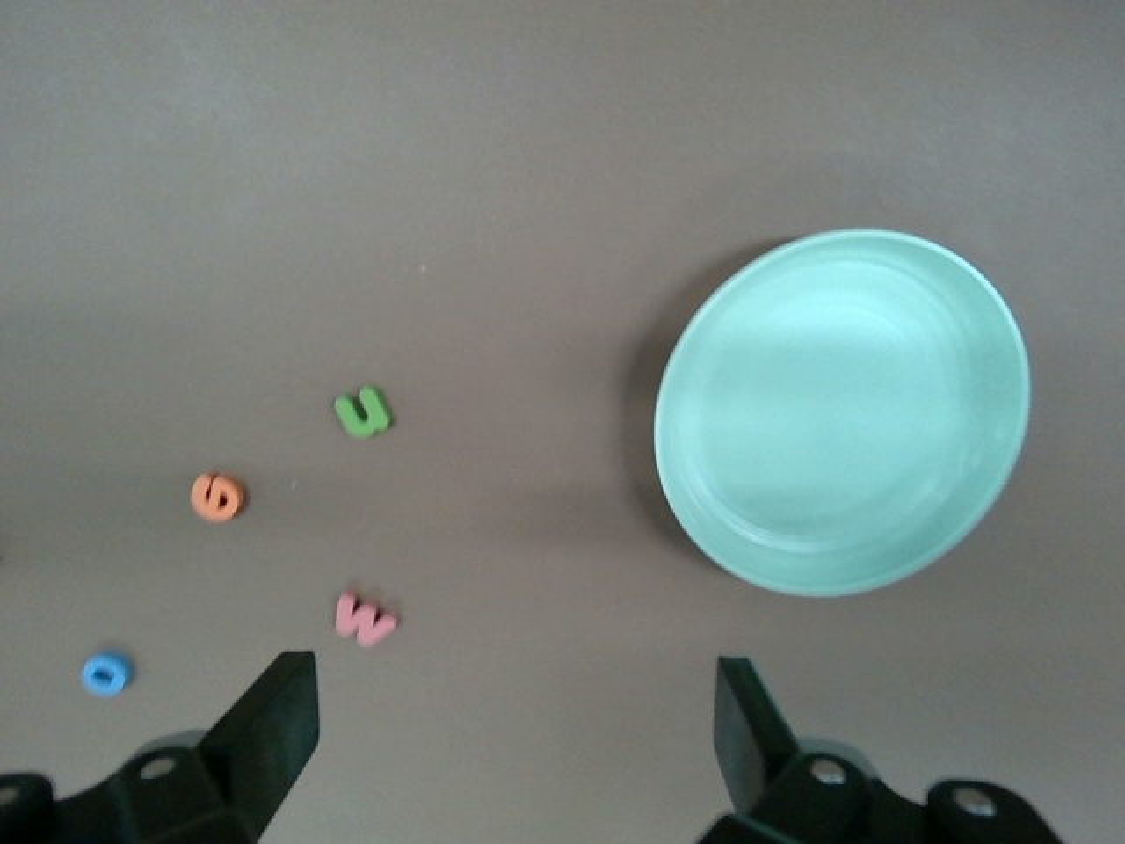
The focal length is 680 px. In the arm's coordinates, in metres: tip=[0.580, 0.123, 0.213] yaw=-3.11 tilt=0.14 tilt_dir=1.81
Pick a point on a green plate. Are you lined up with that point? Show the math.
Green plate: at (846, 396)
Going straight down, the gripper lands at: (530, 432)
Gap right in the picture ≈ 0.175 m
Gap up in the picture ≈ 0.018 m
Picture right, in the arm's axes = (cos(yaw), sin(yaw)) = (cos(-3.11), sin(-3.11)) = (-1.000, -0.032)
Picture up, in the arm's axes = (-sin(yaw), cos(yaw)) = (0.032, -1.000)
Move = gap right × picture right + gap up × picture up = 0.175 × (-1.000, -0.032) + 0.018 × (0.032, -1.000) = (-0.174, -0.024) m
Goal = tip + move = (0.580, 0.123) + (-0.174, -0.024) = (0.406, 0.099) m
Length of the move = √((-0.174)² + (-0.024)²) = 0.176 m
Lined up (within 0.02 m)? 0.176 ≥ 0.02, so no
